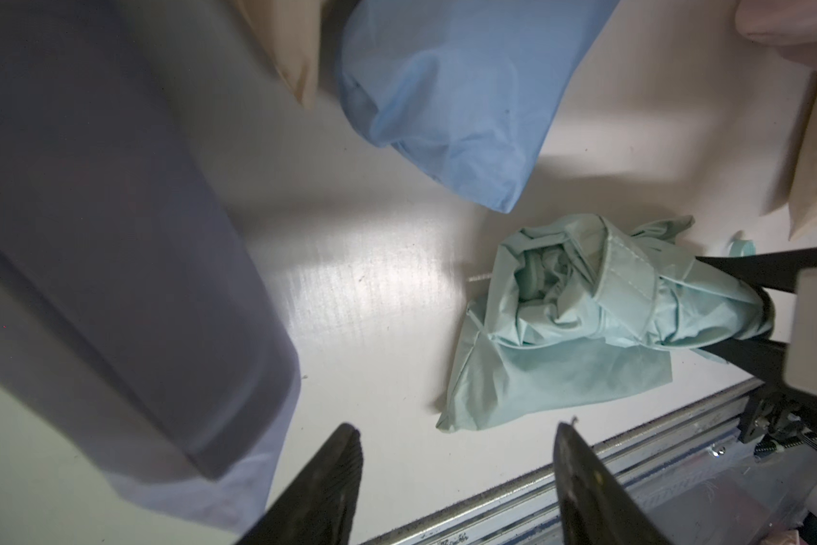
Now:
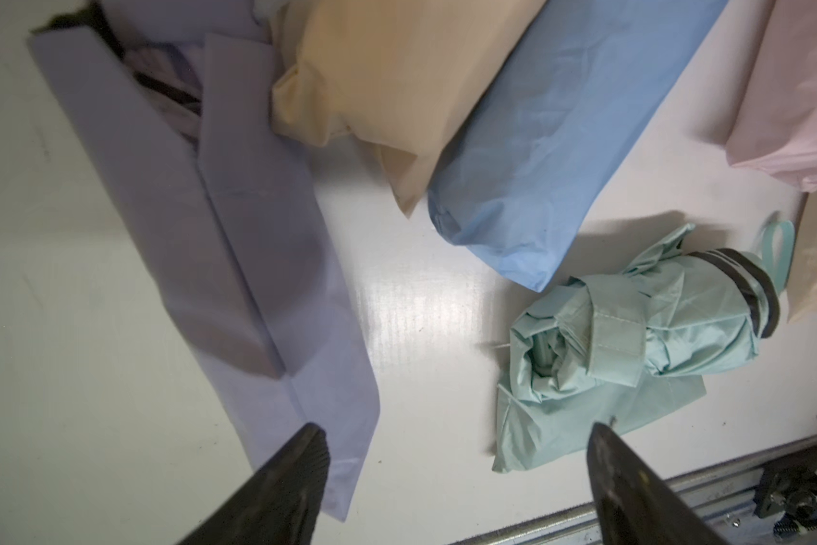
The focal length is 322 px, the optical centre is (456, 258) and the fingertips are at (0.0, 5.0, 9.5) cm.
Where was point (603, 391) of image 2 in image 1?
[582, 354]
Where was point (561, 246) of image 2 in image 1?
[531, 142]
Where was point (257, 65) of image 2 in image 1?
out of view
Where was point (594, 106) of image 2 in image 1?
out of view
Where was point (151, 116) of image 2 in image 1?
out of view
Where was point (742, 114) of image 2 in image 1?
out of view
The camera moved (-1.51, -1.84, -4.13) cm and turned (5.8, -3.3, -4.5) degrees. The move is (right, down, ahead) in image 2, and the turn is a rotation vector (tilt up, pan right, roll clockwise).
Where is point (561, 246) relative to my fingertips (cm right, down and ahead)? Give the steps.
Match in image 1: (531, 142)
Lens distortion: small
Corrected for the turn = (531, 142) rotated by (-5.8, 3.3, 4.5) degrees = (556, 183)
Parallax in y = 183 - 246 = -63 px
Pixels from centre = 183 - 258 = -75 px
Depth = (focal length * move down - pixels from centre * move ahead) / parallax = (322 * (-1.84) - (-75) * (-4.13)) / (-63) = (-592.48 - 309.75) / (-63) = -902.23 / (-63) = 14.3 cm
Right of the camera = (x - centre x) * depth / focal length = (561 - 456) * 14.3 / 322 = 4.7 cm
Down from the camera = (y - centre y) * depth / focal length = (246 - 258) * 14.3 / 322 = -0.5 cm
Offset = (right, down, depth) - fingertips = (4.7, -0.5, 14.3) - (0.0, 5.0, 9.5) = (4.7, -5.5, 4.8) cm
Between the fingers? no
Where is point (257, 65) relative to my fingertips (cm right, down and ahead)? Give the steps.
Match in image 1: out of view, so can't triangulate
Depth: about 10.0 cm
Right of the camera: about -6.2 cm
Down from the camera: about -5.7 cm
Offset = (right, down, depth) - fingertips = (-6.2, -5.7, 10.0) - (0.0, 5.0, 9.5) = (-6.2, -10.7, 0.5) cm
Between the fingers? no
